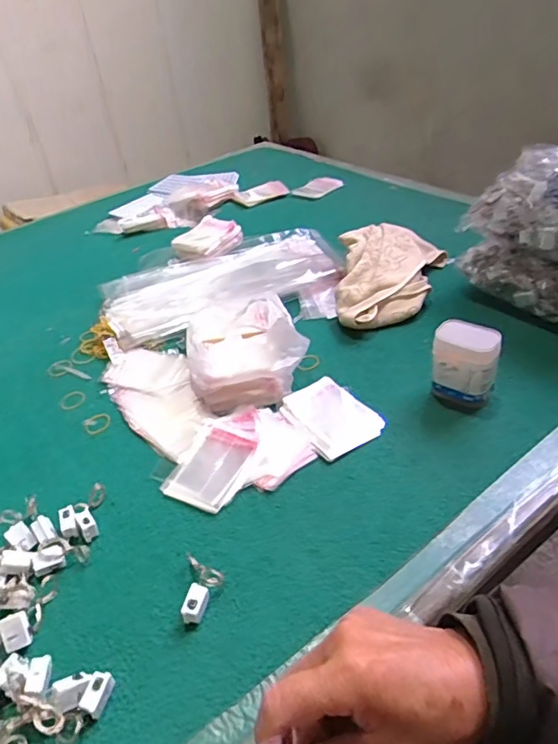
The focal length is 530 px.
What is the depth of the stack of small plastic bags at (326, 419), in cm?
61.0
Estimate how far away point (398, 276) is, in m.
0.76
